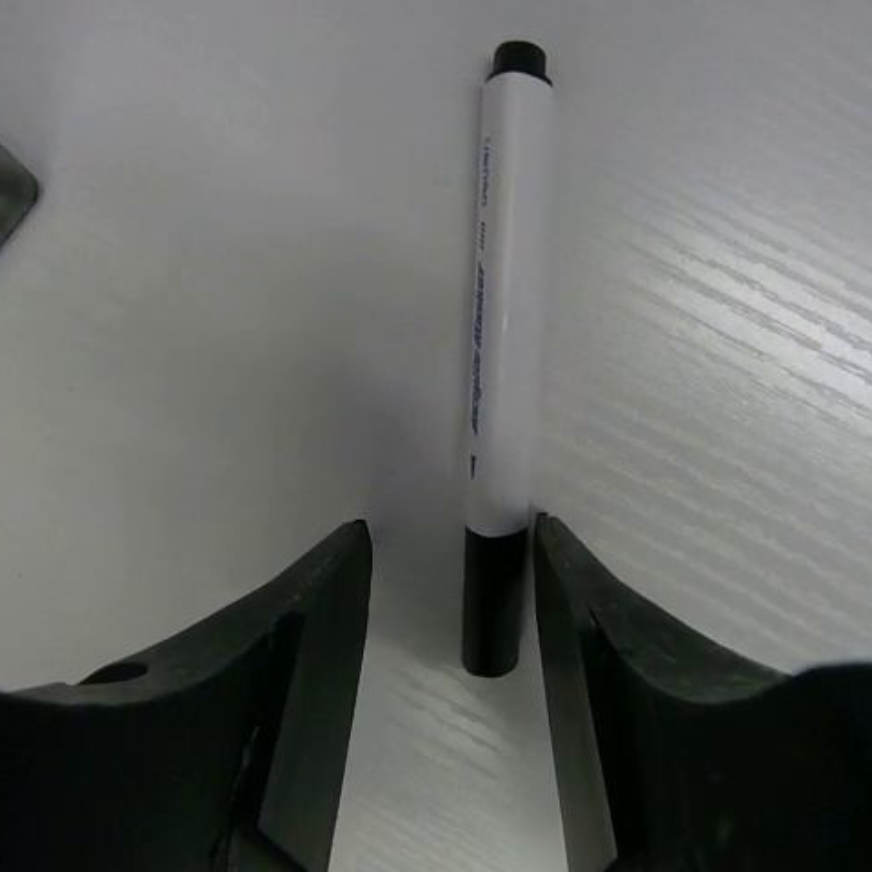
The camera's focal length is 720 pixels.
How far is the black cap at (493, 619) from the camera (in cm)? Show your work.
Real size ≈ 3.0 cm
Edges: (491, 676), (496, 538)
Size in pixels = √((496 - 491)² + (676 - 538)²) = 138 px
Depth = focal length × real size / size in pixels = 720 × 3.0 / 138 = 15.7 cm
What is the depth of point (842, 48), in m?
0.131
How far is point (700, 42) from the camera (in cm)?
13.3
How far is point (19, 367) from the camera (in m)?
0.155
